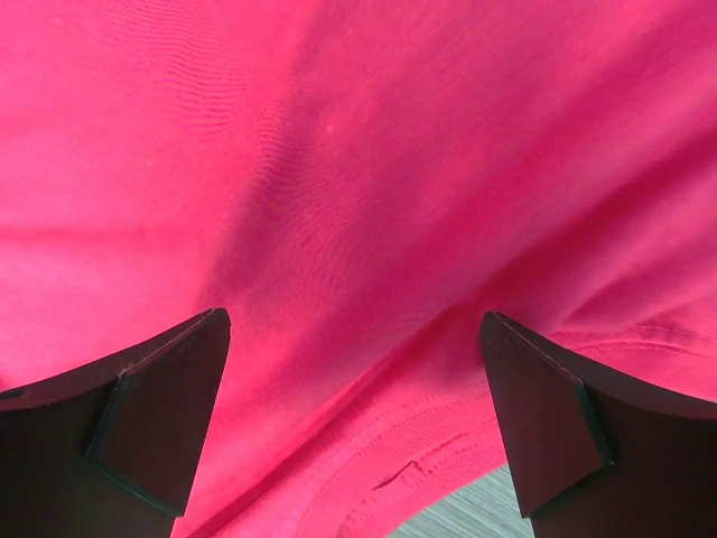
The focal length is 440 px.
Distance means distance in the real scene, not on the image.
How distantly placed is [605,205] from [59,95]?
6.72 inches

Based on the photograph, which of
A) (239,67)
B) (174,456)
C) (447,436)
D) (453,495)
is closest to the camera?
(174,456)

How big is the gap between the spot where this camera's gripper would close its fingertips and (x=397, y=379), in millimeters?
29

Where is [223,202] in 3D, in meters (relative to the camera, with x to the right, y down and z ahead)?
(-0.045, -0.022, 0.144)

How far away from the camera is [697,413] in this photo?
65 mm

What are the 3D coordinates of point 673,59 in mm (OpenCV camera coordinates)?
(85, -57, 118)

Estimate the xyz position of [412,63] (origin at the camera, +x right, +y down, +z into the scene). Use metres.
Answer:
(0.015, -0.060, 0.128)

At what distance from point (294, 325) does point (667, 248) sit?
12.5 cm

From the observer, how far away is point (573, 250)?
0.138 m

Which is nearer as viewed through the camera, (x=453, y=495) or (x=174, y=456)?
(x=174, y=456)

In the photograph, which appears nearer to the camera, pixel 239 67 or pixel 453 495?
pixel 239 67

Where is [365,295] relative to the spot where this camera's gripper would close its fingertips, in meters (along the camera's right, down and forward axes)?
(0.005, -0.009, 0.006)

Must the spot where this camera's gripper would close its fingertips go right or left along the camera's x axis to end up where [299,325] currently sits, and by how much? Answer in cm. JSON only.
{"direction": "left", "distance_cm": 2.0}

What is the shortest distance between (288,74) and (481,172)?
66 millimetres

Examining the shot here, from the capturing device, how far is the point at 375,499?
192 mm

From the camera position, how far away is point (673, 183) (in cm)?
12.7

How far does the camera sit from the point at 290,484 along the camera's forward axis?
0.596ft

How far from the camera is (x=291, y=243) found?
15.0cm

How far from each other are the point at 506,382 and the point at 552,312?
3.3 centimetres

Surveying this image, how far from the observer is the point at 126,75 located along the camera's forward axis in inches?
5.14

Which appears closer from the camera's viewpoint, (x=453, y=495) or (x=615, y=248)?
(x=615, y=248)

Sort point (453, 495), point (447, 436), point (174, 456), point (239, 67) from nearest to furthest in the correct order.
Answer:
1. point (174, 456)
2. point (239, 67)
3. point (447, 436)
4. point (453, 495)

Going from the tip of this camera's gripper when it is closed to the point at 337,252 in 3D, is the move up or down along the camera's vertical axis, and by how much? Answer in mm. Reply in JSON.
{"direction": "up", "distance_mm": 23}

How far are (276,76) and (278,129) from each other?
0.049 feet

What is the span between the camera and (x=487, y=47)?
0.411 feet

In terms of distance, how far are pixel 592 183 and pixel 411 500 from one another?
5.89 inches

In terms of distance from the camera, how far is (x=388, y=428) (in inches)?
6.47
